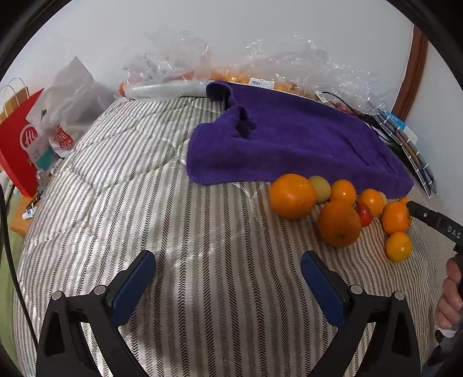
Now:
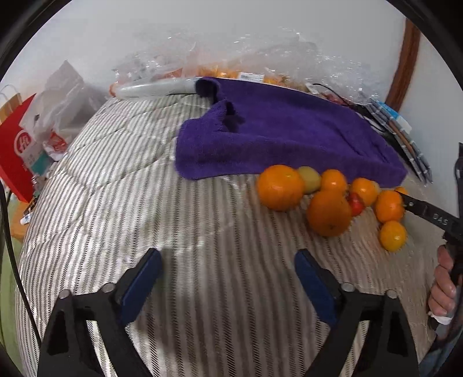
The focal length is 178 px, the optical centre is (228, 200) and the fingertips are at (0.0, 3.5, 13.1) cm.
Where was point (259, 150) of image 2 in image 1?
[269, 158]
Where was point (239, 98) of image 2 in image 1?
[251, 104]
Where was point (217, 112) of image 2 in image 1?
[229, 117]
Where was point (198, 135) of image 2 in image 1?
[211, 140]
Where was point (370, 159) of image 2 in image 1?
[377, 170]
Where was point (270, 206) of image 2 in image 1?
[282, 215]
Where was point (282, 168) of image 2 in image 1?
[294, 177]
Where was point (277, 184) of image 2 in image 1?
[290, 193]
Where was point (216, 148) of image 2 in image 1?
[228, 154]
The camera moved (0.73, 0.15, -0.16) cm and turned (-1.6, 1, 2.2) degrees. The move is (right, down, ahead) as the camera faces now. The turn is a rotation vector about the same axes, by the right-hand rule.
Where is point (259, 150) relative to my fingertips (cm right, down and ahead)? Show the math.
Match in image 1: (269, 158)
Lens distortion: small
With the camera's turn undone = (269, 158) rotated by (1.6, -1, -2.2) degrees = (264, 151)
Shift in x = 264 - 259 = 5 px, too small to triangulate
Depth by eye ~ 15.7 cm
Right of the camera ~ 2.8 cm
Down from the camera ~ -4.6 cm
From the fingertips = (right, down, depth) - fingertips = (2.8, -4.6, 15.7) - (0.0, 3.5, 13.1) = (2.8, -8.1, 2.6) cm
Would the fingertips close on that exact spot? no
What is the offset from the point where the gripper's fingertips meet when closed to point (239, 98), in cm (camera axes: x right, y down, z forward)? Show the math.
Match in image 1: (251, 104)
Lens distortion: too large to triangulate
Depth by eye ~ 27.5 cm
Right of the camera ~ 1.8 cm
Down from the camera ~ -17.8 cm
From the fingertips = (right, down, depth) - fingertips = (1.8, -17.8, 27.5) - (0.0, 3.5, 13.1) = (1.8, -21.3, 14.4) cm
Would the fingertips close on that exact spot? no
